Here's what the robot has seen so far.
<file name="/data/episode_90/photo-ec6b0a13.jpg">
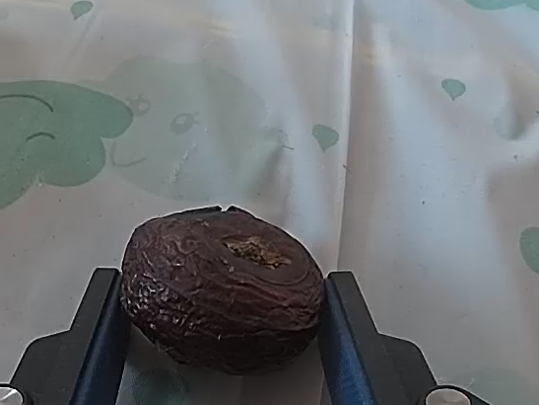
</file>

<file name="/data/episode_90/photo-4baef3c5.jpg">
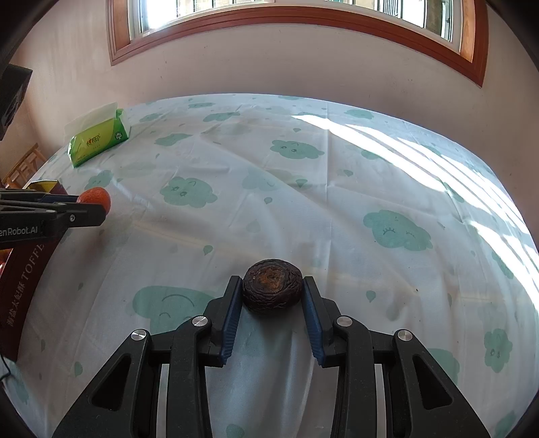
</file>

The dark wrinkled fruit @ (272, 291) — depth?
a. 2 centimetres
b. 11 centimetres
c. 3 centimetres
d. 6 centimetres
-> b
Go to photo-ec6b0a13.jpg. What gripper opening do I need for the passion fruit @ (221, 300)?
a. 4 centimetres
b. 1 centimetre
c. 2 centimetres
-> a
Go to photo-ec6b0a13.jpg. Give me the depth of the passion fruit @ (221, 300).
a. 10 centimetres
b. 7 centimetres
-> a
